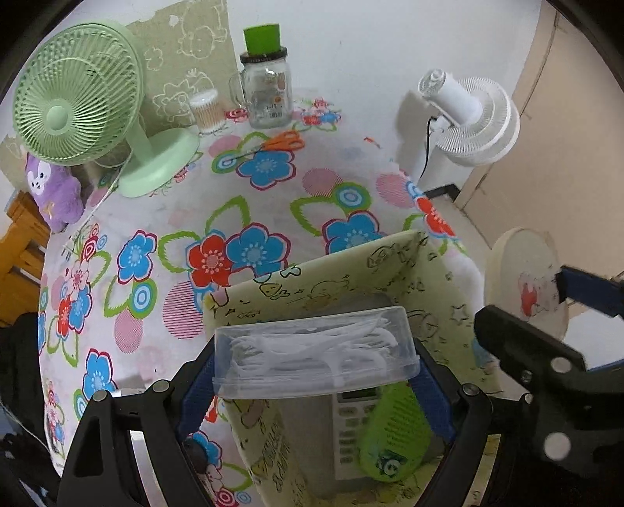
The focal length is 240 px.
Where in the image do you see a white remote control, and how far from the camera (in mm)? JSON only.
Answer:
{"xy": [353, 425], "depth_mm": 159}

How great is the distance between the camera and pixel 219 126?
0.364 meters

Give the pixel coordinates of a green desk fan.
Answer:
(78, 105)

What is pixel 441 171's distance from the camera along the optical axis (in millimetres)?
1002

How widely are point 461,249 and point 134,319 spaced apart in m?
0.409

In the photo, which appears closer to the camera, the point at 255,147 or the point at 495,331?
the point at 495,331

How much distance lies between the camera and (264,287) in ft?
0.448

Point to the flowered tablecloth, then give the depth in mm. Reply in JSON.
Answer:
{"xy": [249, 202], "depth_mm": 285}

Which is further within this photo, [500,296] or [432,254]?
[432,254]

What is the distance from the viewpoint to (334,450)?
15.1 cm

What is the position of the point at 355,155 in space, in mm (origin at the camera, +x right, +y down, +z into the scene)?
(61, -173, 322)

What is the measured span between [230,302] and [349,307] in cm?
11.7

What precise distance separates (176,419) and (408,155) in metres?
0.973

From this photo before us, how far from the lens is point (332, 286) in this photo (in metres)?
0.159

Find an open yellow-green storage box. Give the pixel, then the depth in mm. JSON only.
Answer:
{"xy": [328, 269], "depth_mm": 145}

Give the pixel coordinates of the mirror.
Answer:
(527, 280)

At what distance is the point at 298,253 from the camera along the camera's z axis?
0.255m

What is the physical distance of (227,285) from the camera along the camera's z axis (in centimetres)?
24.1

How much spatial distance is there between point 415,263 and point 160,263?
0.278 meters

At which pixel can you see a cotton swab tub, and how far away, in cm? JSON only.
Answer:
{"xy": [207, 109], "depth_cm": 31.7}

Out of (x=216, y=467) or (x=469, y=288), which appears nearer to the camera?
(x=216, y=467)

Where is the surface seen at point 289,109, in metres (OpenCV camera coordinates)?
(-0.042, -0.273, 0.332)

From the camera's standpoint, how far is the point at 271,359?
0.322 feet
